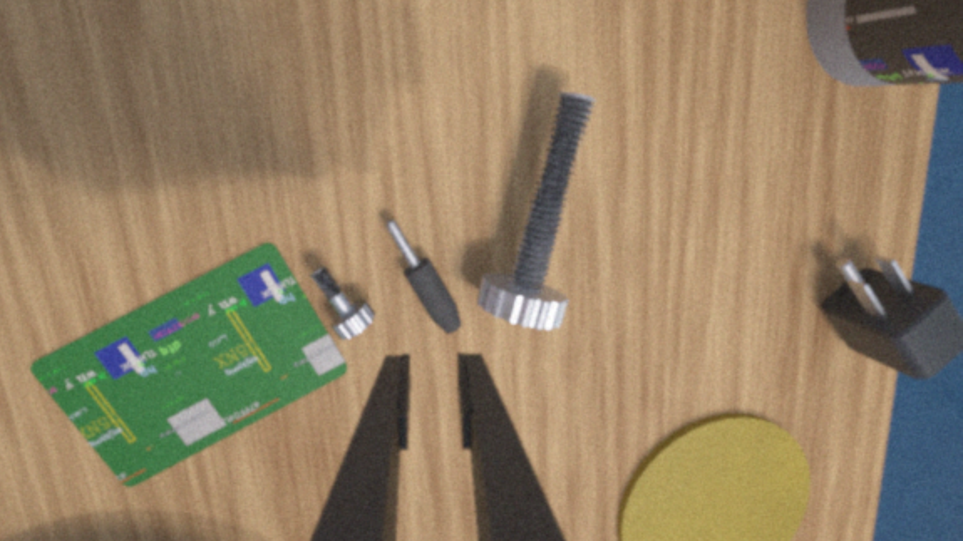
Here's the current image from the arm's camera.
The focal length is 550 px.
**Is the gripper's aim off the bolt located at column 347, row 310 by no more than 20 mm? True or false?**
false

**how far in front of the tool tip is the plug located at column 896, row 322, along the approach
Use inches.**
roughly 2.8 in

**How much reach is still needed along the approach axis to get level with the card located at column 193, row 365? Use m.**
roughly 0.055 m

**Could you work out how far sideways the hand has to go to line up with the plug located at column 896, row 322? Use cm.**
16.5 cm to the right

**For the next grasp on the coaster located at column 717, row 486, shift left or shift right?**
right

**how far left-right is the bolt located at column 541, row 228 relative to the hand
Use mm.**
35 mm to the right

